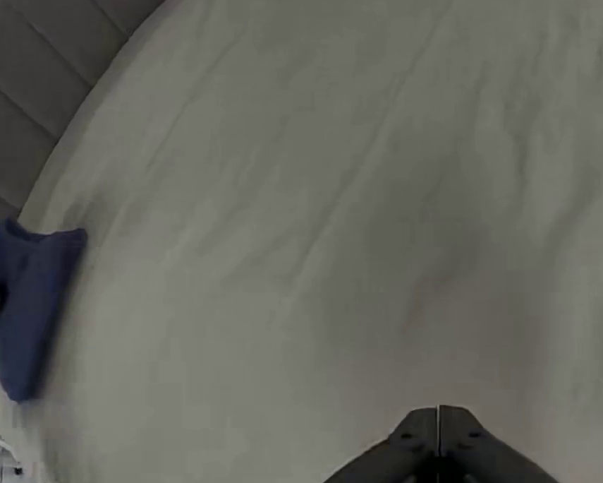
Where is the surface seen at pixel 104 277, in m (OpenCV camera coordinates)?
(-0.192, 0.032, 0.364)

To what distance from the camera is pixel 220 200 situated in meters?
0.31

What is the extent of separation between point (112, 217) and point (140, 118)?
0.524 feet

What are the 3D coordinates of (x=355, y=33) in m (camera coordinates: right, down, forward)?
(0.037, -0.183, 0.324)

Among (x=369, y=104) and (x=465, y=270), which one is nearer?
(x=465, y=270)

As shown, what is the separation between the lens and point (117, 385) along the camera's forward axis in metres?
0.29

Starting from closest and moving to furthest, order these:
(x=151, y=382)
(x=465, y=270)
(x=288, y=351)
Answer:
(x=465, y=270)
(x=288, y=351)
(x=151, y=382)

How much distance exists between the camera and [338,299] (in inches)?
8.19

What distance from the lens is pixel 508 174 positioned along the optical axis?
0.18 m

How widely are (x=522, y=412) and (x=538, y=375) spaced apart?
1.7cm

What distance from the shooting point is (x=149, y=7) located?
94.0cm

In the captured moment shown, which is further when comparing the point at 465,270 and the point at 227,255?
the point at 227,255

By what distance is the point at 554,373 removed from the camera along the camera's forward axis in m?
0.13

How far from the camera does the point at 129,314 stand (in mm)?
313

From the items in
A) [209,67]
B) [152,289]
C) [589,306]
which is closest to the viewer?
[589,306]

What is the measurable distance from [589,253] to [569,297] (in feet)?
0.08

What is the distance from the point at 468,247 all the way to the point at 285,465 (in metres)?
0.14

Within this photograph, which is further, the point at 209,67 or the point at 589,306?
the point at 209,67

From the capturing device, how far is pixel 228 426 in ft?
0.70

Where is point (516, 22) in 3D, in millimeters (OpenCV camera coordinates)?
(143, -162, 232)

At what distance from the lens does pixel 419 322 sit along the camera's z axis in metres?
0.18

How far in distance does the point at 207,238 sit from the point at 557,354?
23.9 centimetres

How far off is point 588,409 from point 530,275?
0.07 meters
